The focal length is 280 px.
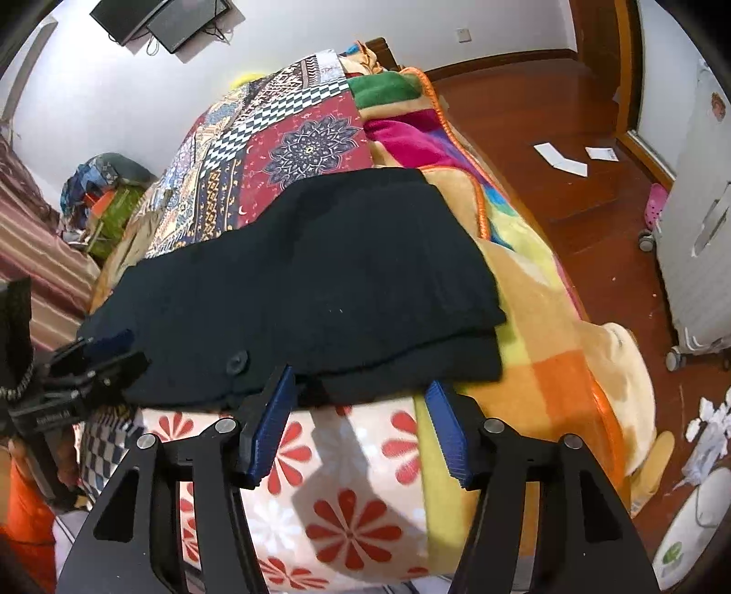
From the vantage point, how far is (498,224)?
0.822 ft

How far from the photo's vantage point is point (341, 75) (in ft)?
1.229

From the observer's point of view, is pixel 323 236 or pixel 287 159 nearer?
pixel 323 236

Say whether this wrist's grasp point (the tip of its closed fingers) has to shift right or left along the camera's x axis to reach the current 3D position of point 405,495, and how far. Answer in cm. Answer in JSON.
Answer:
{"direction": "right", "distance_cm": 1.9}

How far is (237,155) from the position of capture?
33.3cm

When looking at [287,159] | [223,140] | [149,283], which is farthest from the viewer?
[223,140]

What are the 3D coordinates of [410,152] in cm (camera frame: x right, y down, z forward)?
(5.9, -16.5, 27.6)

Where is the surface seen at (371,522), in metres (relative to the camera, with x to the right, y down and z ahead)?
(0.006, 0.090, 0.091)

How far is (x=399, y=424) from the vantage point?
0.369 ft

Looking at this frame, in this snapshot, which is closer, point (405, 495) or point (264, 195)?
point (405, 495)

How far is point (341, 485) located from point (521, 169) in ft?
3.396

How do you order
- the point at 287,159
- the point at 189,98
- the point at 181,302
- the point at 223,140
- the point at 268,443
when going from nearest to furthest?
the point at 268,443 < the point at 181,302 < the point at 287,159 < the point at 223,140 < the point at 189,98

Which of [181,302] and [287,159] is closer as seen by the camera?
[181,302]

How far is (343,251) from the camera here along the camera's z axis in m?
0.173

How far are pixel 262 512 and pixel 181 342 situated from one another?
12.8 centimetres

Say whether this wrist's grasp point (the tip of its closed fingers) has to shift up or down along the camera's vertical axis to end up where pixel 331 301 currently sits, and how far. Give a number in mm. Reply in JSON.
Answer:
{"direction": "up", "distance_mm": 37}

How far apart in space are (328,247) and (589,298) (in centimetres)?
71.6

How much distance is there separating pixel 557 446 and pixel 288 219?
0.710ft

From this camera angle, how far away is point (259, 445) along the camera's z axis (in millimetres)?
70

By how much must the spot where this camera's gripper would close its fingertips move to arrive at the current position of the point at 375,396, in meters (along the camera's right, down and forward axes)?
(0.007, 0.005, -0.008)

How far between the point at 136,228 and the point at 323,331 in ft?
2.171

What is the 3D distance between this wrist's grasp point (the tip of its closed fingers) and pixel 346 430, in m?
0.024

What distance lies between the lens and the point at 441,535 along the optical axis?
8.1 cm

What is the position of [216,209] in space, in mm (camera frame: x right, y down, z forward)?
(-175, -118, 312)

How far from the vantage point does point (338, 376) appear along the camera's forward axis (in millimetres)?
129

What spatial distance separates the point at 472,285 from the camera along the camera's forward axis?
12.7 centimetres

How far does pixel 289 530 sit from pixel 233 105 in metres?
0.882
